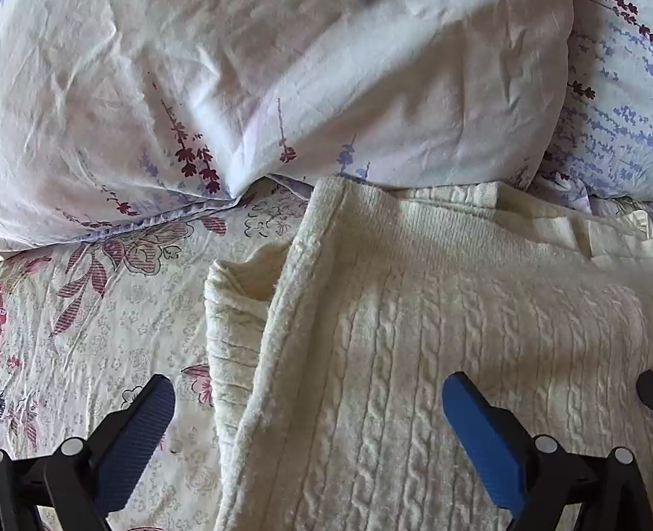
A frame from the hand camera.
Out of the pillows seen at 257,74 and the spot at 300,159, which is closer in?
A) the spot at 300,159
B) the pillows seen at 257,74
B)
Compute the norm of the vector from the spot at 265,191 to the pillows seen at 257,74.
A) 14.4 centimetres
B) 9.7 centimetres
B)
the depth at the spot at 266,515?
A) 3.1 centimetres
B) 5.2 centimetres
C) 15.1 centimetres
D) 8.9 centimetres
D)
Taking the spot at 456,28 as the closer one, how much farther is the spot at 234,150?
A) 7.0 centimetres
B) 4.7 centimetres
B)
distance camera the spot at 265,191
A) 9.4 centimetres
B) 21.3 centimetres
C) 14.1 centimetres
B)
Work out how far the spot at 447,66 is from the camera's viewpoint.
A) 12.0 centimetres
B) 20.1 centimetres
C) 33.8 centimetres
A)
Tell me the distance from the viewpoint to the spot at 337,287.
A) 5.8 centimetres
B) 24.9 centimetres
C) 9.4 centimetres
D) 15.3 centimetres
D)
